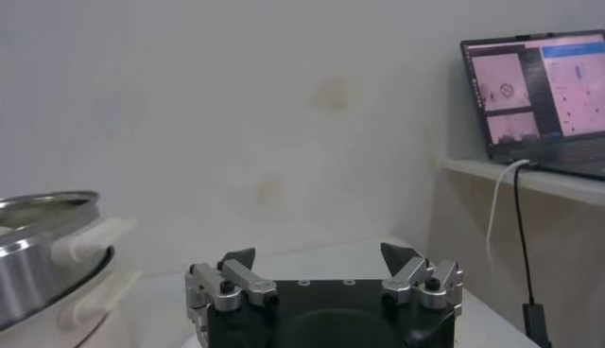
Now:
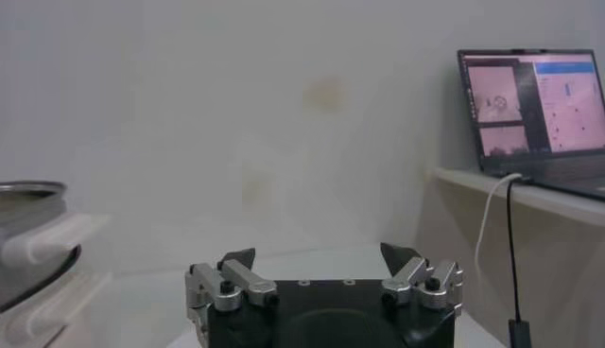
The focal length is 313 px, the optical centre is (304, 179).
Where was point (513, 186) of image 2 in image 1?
[520, 172]
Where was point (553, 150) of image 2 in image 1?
[565, 134]
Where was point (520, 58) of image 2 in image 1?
[526, 44]
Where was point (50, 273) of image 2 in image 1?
[89, 271]
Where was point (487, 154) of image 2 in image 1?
[495, 142]
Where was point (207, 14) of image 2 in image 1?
[215, 26]
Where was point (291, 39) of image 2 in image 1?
[295, 43]
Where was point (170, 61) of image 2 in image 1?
[183, 73]
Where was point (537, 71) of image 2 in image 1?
[544, 56]
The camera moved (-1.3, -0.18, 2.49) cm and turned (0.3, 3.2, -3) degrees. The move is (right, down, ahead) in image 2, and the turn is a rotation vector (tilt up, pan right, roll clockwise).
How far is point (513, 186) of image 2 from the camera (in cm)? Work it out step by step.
In image 1: (520, 172)
Lens distortion: small
With the camera's turn undone = (520, 172) rotated by (-0.3, -3.2, 3) degrees = (495, 184)
Parallax in x = 495 − 513 = -18 px
Pixels from centre = 495 − 304 = 191 px
Depth = (focal length × move right − pixels from centre × move ahead) ÷ parallax = (313 × (-1.3) − 191 × 2.49) ÷ (-18) = (-406.9 − 475.59) ÷ (-18) = -882.49 ÷ (-18) = 49.0 cm
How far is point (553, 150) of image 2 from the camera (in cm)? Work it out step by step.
In image 1: (565, 134)
Lens distortion: small
With the camera's turn undone = (565, 134) rotated by (-0.3, -3.2, 3) degrees = (538, 150)
Parallax in x = 538 − 553 = -15 px
Pixels from centre = 538 − 304 = 234 px
Depth = (focal length × move right − pixels from centre × move ahead) ÷ parallax = (313 × (-1.3) − 234 × 2.49) ÷ (-15) = (-406.9 − 582.66) ÷ (-15) = -989.56 ÷ (-15) = 66.0 cm
